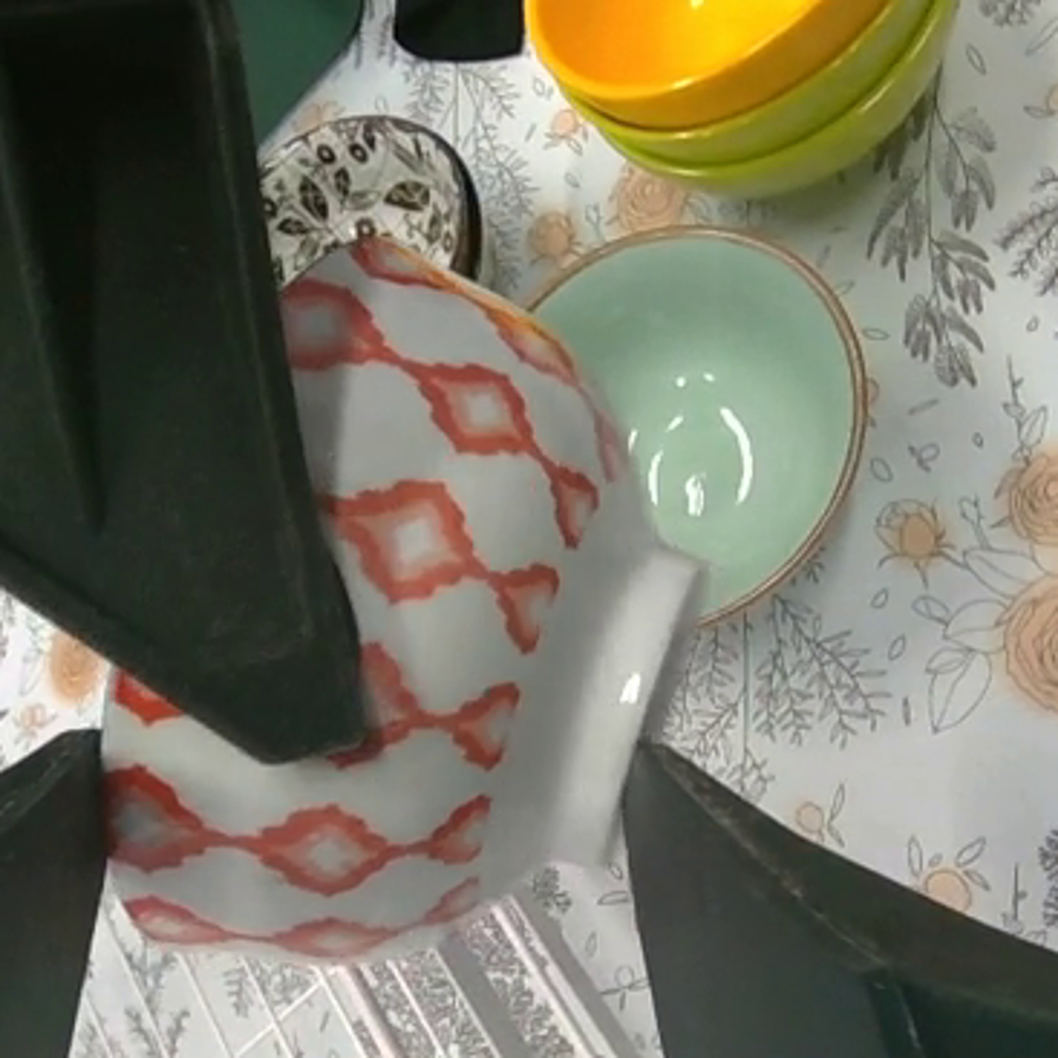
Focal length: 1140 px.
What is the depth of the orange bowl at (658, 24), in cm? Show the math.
Real size ≈ 9.2 cm
Opposite edges: (529, 27), (866, 27)
Size in the image = 866 - 529 = 337 px
Distance from the camera = focal length × real size / size in the image = 1140 × 9.2 / 337 = 31.1 cm
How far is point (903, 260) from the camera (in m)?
0.345
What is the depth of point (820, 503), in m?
0.299
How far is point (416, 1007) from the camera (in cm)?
40.9
